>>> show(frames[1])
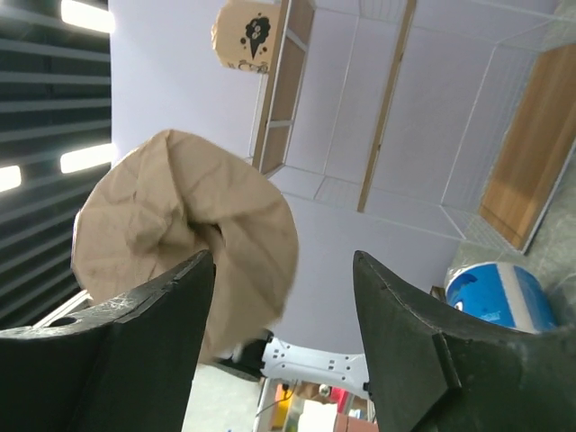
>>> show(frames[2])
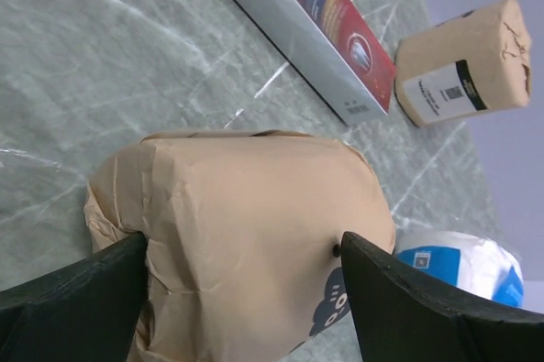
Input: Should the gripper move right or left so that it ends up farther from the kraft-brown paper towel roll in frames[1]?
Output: right
